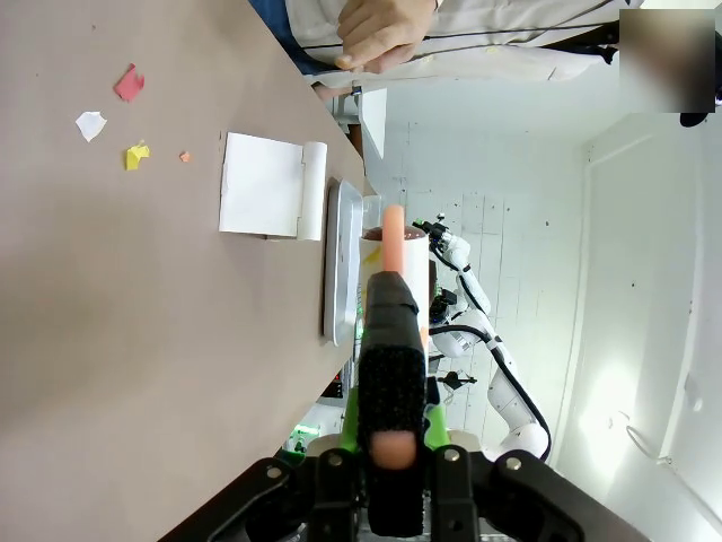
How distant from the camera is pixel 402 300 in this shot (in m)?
0.143

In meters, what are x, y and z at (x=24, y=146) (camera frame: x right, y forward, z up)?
(-0.180, 0.156, 0.070)

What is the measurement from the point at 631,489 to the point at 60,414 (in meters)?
3.328

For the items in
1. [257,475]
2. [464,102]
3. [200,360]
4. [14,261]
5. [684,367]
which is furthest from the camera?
[464,102]

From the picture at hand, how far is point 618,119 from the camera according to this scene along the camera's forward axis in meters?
2.878

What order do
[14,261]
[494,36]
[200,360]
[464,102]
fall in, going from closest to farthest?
[14,261] < [200,360] < [494,36] < [464,102]

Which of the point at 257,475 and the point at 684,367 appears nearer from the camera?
the point at 257,475

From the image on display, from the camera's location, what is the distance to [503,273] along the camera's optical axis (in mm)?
3893

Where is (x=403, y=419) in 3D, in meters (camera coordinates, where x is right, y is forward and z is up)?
(0.012, 0.112, -0.041)

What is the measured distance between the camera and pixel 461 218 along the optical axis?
3.945 meters

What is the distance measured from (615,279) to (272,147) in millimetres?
3509

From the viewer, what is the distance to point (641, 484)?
2.135 metres

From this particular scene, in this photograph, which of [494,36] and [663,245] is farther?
[663,245]

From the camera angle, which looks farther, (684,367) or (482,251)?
(482,251)

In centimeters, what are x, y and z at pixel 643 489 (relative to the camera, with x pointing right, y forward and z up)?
(198.0, 209.0, -148.7)

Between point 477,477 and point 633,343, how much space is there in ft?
10.914

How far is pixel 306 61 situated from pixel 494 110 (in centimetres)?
330.9

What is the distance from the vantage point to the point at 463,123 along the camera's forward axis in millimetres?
3863

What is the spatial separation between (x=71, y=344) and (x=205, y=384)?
188 mm

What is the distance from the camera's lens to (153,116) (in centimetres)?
26.8

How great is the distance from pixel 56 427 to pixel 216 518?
0.624 ft

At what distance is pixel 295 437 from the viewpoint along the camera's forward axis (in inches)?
41.30

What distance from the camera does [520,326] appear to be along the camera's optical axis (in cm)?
387.5
